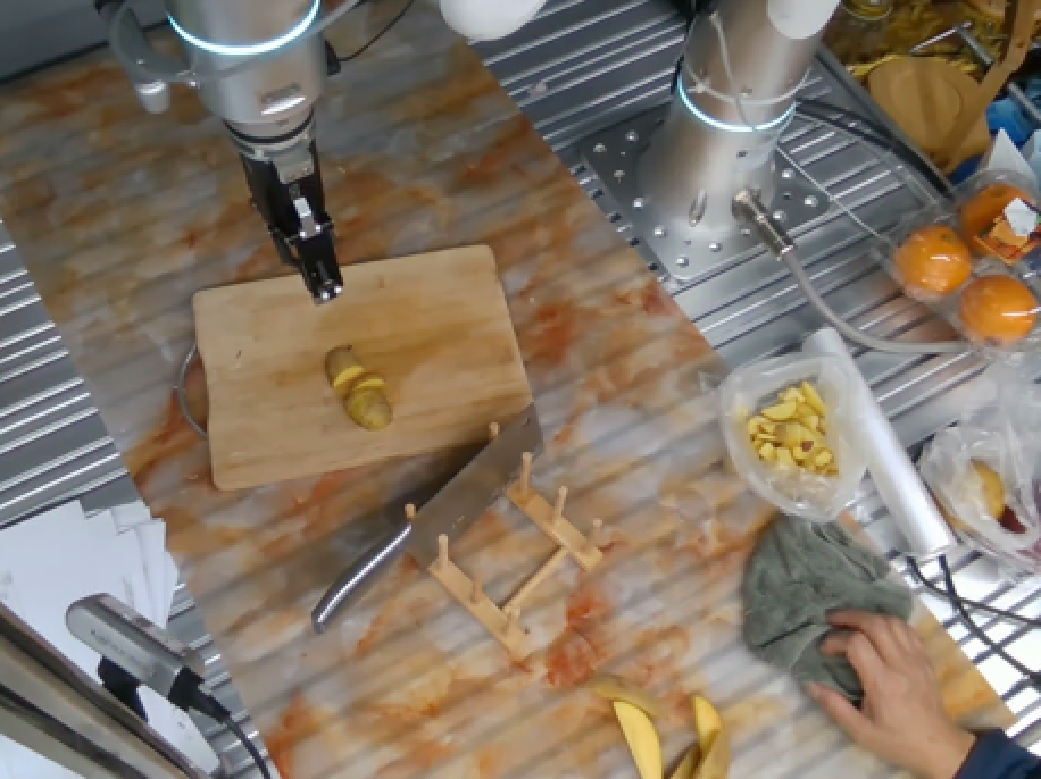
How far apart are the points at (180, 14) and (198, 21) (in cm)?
1.6
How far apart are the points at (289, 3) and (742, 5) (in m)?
0.481
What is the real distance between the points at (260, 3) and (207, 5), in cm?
3.2
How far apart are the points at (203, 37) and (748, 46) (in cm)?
54.3
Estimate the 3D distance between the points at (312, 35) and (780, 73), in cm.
50.6
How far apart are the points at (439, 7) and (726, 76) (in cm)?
47.5
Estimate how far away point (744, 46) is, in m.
0.992
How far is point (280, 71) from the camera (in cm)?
70.6
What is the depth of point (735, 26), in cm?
98.3
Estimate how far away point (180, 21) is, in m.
0.675
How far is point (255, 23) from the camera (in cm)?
66.2
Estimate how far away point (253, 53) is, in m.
0.685
